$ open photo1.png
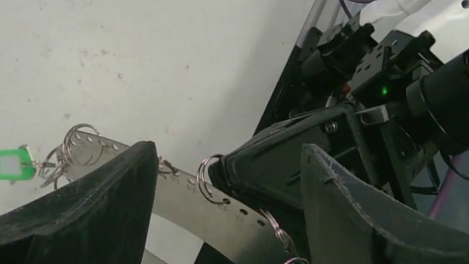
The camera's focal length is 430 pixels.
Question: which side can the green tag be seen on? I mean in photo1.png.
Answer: Left.

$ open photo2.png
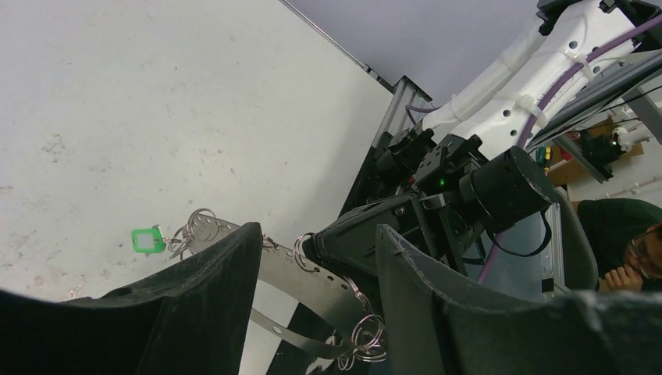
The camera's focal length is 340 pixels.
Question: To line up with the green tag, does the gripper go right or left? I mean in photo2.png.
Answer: Left.

